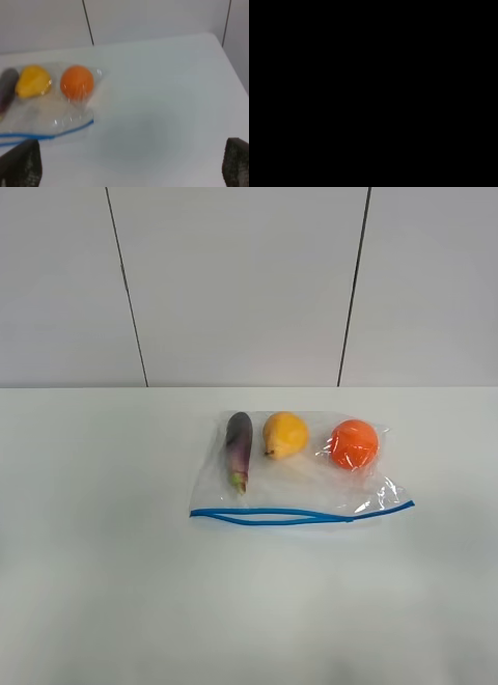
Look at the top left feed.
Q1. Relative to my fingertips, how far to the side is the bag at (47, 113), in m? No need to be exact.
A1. left: 0.19 metres

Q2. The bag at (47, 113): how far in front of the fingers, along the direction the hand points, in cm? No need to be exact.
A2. 35 centimetres

